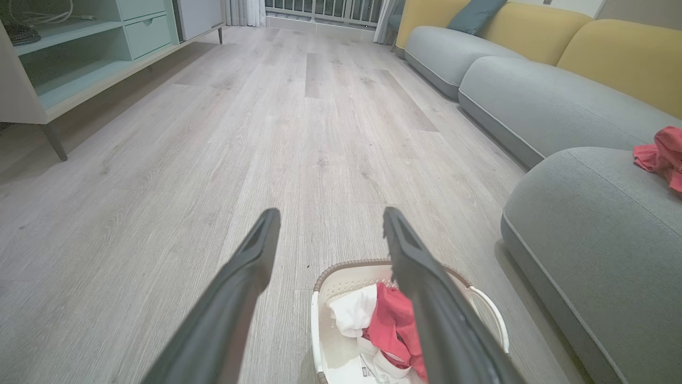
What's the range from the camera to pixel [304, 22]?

Somewhere near 358.2cm.

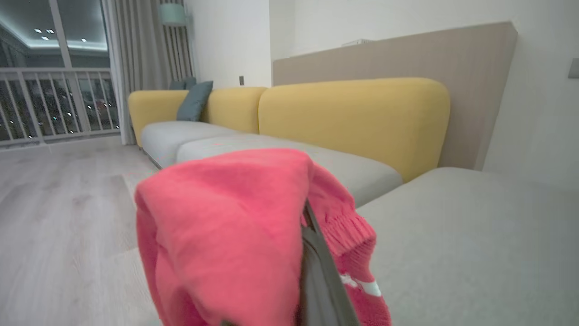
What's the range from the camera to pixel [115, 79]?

Somewhere near 309.1cm.

